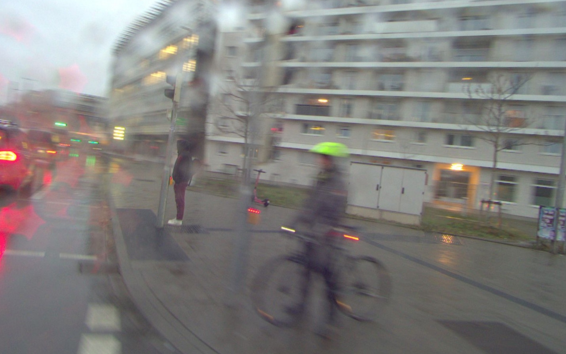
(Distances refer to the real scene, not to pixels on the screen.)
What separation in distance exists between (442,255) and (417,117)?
3170 cm

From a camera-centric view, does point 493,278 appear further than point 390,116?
No

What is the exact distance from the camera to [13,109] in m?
8.00

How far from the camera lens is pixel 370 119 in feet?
129

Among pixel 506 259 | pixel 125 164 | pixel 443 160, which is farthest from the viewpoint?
pixel 125 164

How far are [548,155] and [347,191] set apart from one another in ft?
123

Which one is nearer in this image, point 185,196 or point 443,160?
point 185,196

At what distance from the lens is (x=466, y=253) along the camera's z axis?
31.8 ft

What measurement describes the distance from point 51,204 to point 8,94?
2706 mm

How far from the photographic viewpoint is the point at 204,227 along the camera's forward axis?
8.63 metres

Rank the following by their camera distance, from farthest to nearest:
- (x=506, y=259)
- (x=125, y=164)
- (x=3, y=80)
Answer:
(x=125, y=164) > (x=506, y=259) > (x=3, y=80)

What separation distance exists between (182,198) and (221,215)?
2.18m

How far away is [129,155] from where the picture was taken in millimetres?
68321

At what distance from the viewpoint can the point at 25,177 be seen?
8.24 meters

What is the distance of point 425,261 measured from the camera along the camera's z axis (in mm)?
7871

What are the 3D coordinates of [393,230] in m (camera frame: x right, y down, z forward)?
(3.74, 1.74, 13.62)

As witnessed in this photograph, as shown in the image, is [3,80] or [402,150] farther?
[402,150]

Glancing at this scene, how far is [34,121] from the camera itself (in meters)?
8.27

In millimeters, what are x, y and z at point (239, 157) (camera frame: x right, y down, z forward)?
(-5139, -2233, 45748)

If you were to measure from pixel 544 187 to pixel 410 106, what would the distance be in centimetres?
1291

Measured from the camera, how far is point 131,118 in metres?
65.3

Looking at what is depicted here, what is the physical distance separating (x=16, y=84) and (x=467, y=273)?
9718 millimetres

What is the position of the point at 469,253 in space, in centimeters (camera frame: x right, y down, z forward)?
(439, 173, 961)
